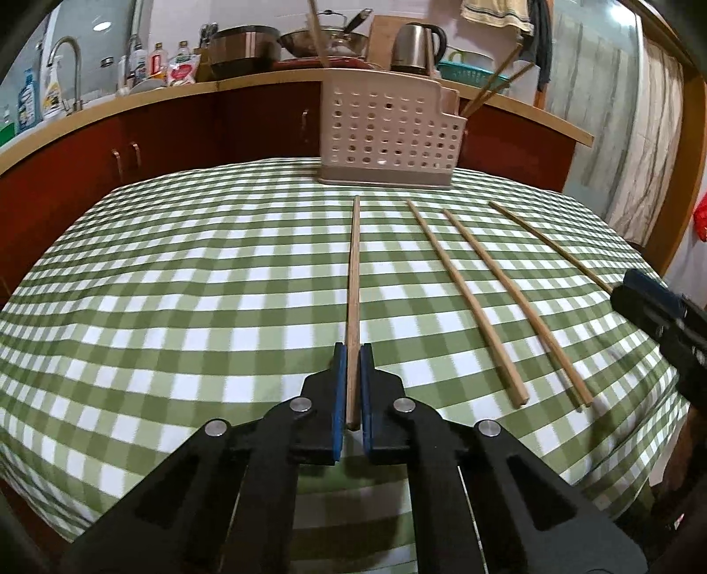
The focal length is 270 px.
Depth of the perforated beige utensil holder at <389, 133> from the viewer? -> Approximately 11.1 in
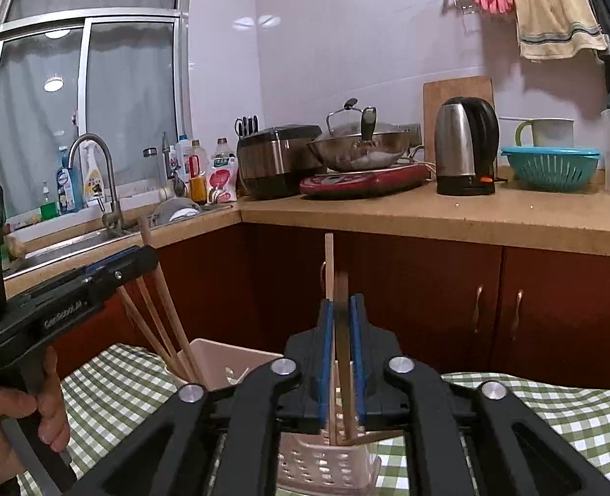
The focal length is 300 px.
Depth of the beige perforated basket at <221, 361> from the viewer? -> Approximately 11.2 in
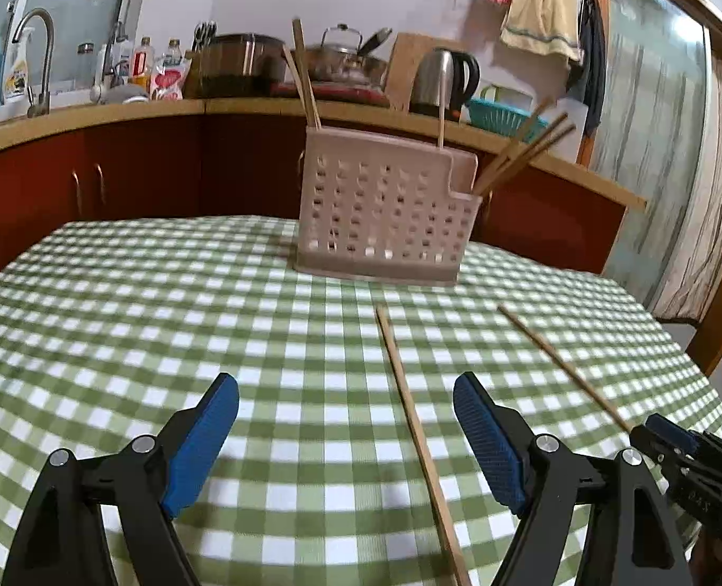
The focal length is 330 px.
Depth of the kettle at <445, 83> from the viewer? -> Approximately 28.5 in
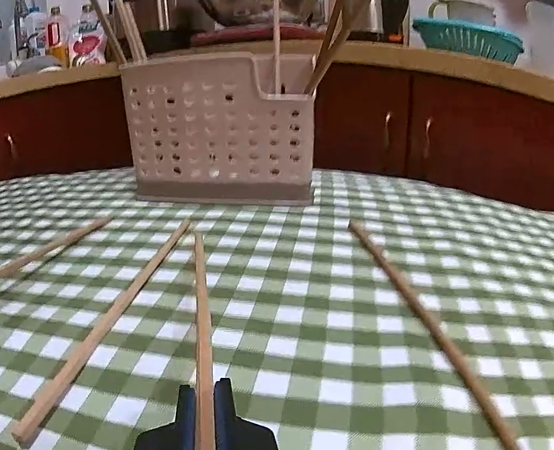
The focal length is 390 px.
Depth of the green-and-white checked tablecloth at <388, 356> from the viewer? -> Approximately 7.2 in
